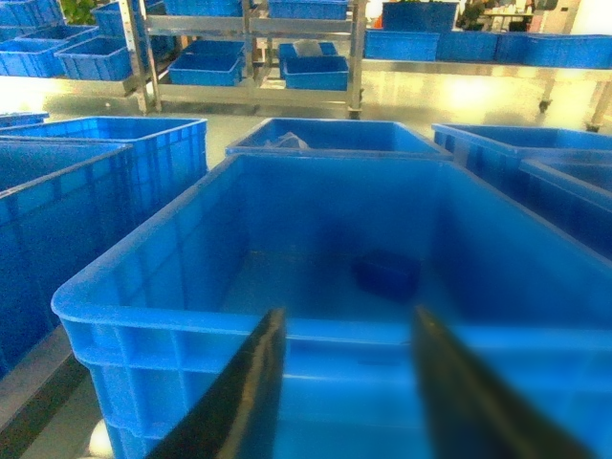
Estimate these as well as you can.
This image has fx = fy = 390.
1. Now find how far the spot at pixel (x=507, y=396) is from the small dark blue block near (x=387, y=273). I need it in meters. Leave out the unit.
0.419
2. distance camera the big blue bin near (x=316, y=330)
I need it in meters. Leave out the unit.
0.172
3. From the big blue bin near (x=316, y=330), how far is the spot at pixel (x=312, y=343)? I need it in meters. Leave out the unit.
0.009
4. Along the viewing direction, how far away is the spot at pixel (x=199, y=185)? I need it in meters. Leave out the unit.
0.389
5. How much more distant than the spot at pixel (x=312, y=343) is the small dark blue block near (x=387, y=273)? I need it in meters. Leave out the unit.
0.308
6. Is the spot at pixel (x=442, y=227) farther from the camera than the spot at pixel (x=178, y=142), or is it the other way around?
spot at pixel (x=178, y=142)
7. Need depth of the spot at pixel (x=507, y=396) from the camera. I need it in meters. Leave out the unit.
0.070
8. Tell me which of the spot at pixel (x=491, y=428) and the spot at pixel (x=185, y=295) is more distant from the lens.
spot at pixel (x=185, y=295)
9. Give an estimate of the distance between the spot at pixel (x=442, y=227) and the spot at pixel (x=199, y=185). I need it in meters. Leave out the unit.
0.338
